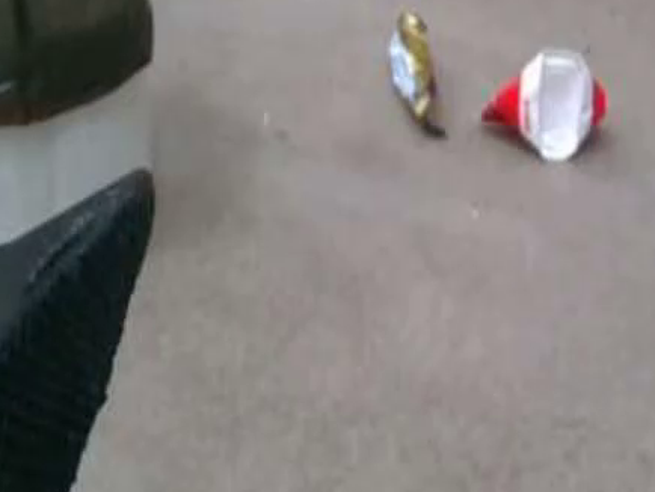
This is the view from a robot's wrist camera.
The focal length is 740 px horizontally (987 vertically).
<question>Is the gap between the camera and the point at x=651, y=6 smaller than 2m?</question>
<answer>Yes.</answer>
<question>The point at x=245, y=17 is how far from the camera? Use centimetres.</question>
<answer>107.0cm.</answer>
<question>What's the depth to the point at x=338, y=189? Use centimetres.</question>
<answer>78.2cm.</answer>
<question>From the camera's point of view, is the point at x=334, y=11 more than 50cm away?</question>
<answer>Yes.</answer>
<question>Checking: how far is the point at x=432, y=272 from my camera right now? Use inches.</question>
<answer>27.1in.</answer>
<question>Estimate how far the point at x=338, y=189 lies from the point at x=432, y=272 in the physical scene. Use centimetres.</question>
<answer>14.2cm.</answer>
